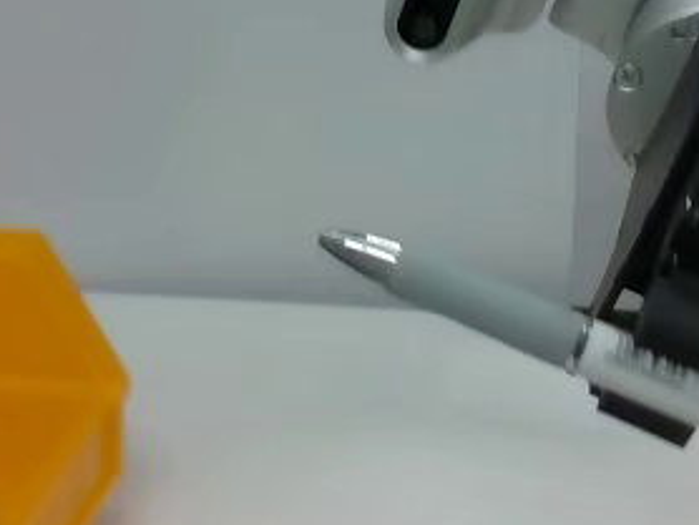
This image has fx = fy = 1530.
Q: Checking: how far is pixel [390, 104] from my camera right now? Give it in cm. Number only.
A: 86.5
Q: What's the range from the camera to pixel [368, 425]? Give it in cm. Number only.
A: 71.0
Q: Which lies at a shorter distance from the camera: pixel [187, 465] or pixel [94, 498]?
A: pixel [94, 498]
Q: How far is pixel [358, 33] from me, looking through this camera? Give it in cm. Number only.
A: 85.3
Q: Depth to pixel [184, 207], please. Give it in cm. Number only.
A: 88.6
